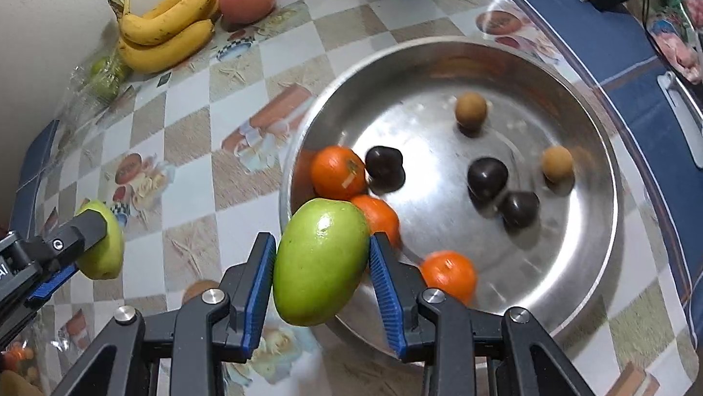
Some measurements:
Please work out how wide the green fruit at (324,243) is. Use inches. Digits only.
1.4
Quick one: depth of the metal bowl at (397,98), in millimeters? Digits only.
230
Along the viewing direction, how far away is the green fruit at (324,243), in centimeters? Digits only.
10.7
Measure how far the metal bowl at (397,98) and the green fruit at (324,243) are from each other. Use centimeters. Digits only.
15.9
